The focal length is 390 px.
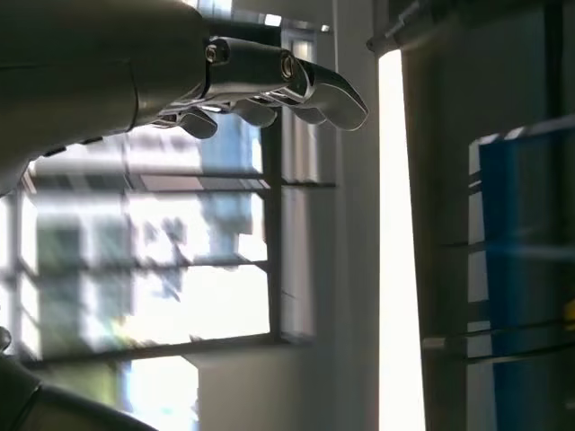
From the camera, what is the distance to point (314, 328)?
8.779 feet

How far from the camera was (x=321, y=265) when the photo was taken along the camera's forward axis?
2.71 metres

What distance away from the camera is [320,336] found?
2.68 metres

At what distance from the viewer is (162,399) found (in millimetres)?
2452
